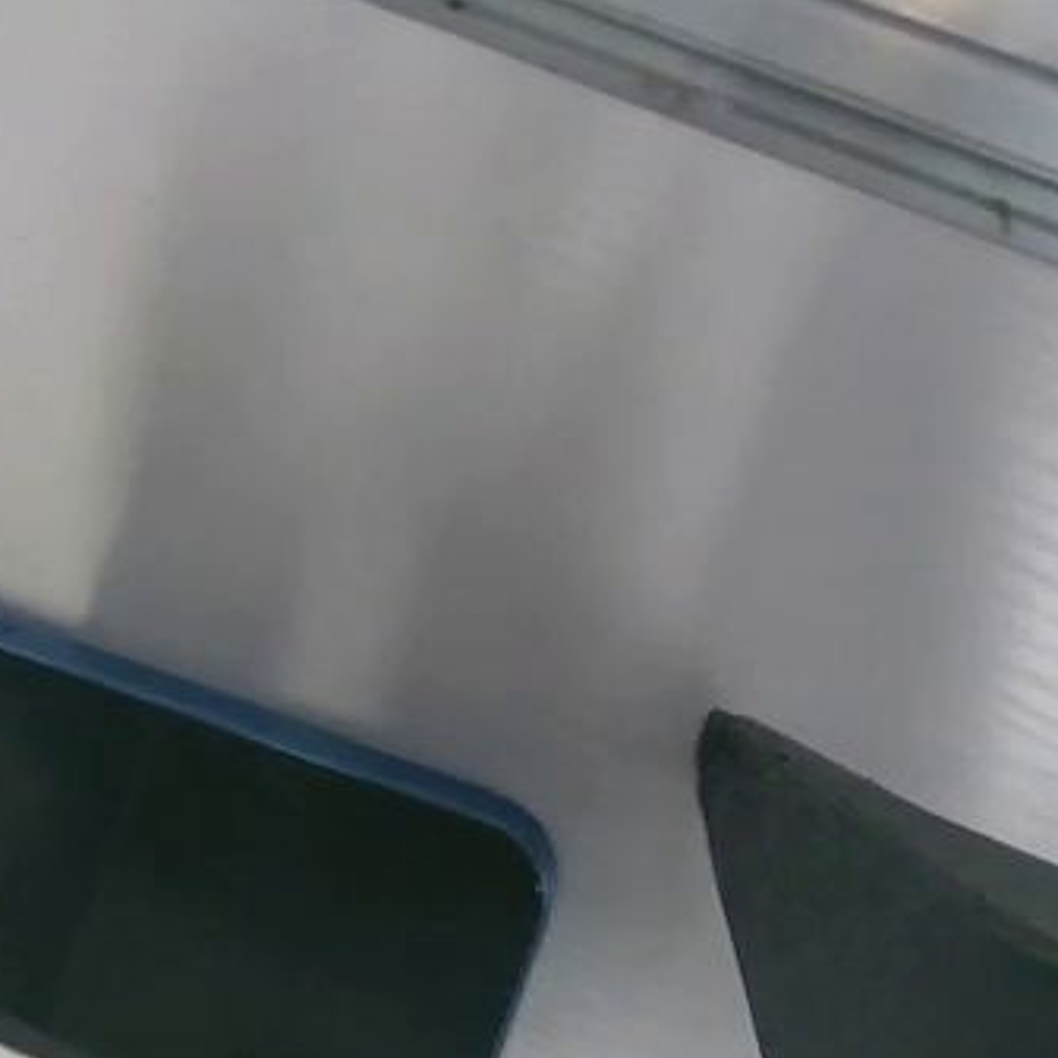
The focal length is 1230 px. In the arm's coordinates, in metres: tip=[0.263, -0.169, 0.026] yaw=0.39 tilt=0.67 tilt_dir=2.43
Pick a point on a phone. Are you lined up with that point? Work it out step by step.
Phone: pixel (269, 927)
Where the gripper would land if lowered vertically: (384, 711)
Error right in the picture ≈ -0.016 m
Error up in the picture ≈ -0.033 m
Picture right, in the arm's axes = (cos(yaw), sin(yaw)) = (cos(0.39), sin(0.39)) = (0.925, 0.380)
Picture up, in the arm's axes = (-sin(yaw), cos(yaw)) = (-0.380, 0.925)
Move = error right · picture right + error up · picture up = -0.016 · (0.925, 0.380) + (-0.033) · (-0.380, 0.925) = (-0.002, -0.037) m
New position = tip + move = (0.263, -0.169) + (-0.002, -0.037) = (0.261, -0.206) m
Distance to move = √((-0.002)² + (-0.037)²) = 0.037 m
Lined up (within 0.02 m)? 0.037 ≥ 0.02, so no
